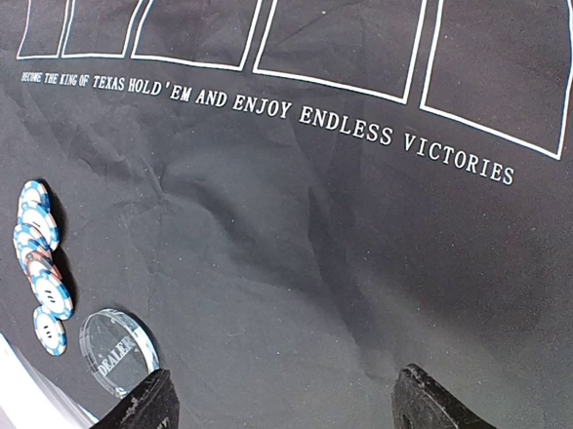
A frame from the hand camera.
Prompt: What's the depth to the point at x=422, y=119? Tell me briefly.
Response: Measured from the camera, the point at x=422, y=119 is 128mm away.

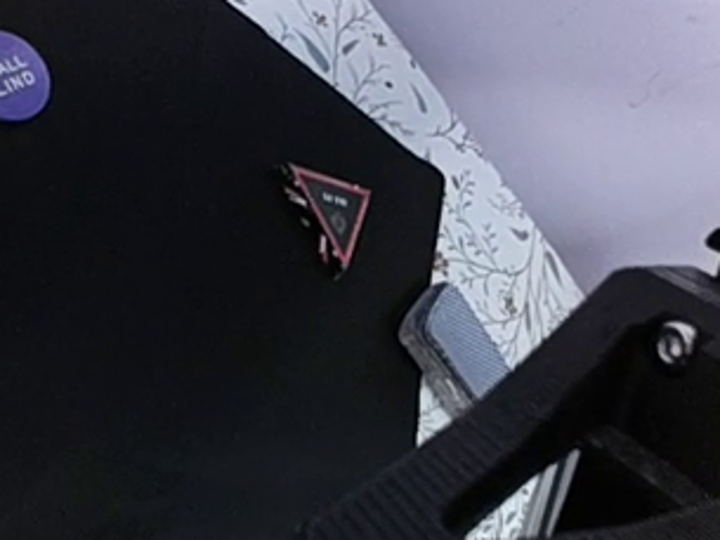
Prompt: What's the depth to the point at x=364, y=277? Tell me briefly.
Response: Measured from the camera, the point at x=364, y=277 is 457mm away.

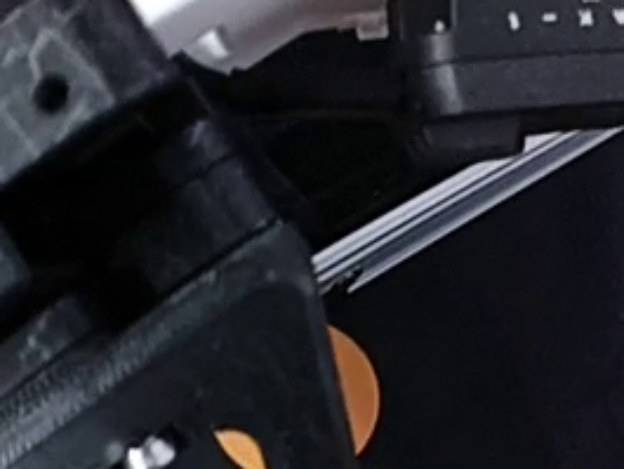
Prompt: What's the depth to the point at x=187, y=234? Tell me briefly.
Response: Measured from the camera, the point at x=187, y=234 is 82mm away.

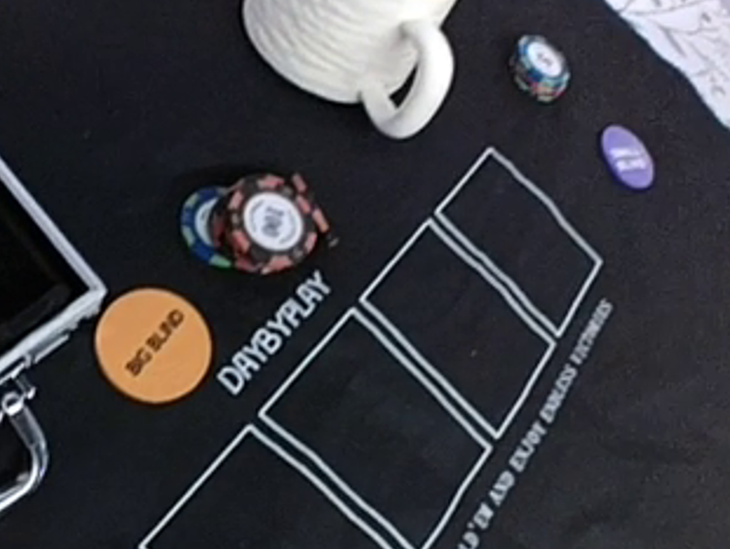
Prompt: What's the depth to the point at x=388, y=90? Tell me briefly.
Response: Measured from the camera, the point at x=388, y=90 is 427mm away.

